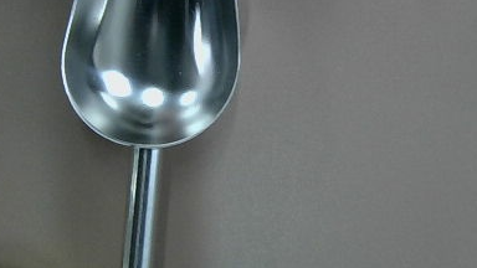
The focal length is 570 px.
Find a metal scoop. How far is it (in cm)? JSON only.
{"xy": [150, 39], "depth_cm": 32.5}
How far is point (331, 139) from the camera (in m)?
0.372
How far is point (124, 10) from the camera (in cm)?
32.2
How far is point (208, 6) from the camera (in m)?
0.330
